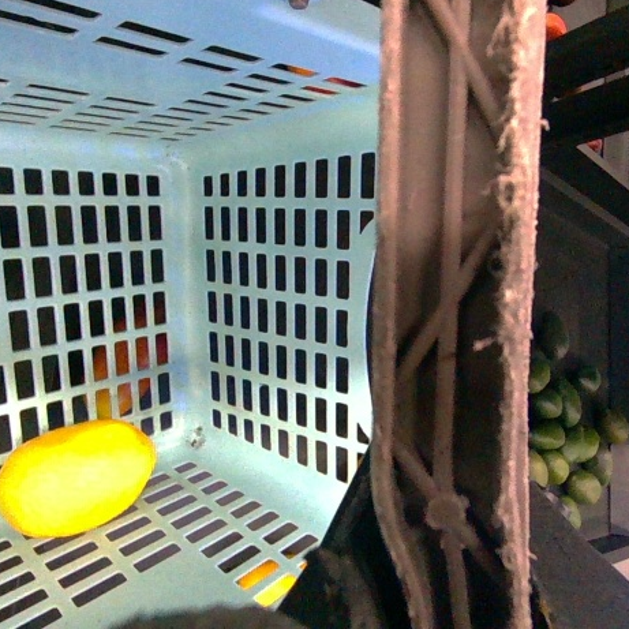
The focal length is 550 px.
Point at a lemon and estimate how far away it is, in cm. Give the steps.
Position in the image: (74, 475)
Opposite edges: (54, 430), (97, 527)
Span in pixels = √((97 − 54)² + (527 − 430)²) = 106 px
Physical span ≈ 6.0 cm
Depth = focal length × physical span / span in pixels = 550 × 6.0 / 106 = 31.1 cm
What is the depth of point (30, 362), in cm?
31.2
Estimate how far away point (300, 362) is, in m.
0.324
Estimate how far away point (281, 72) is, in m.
0.228
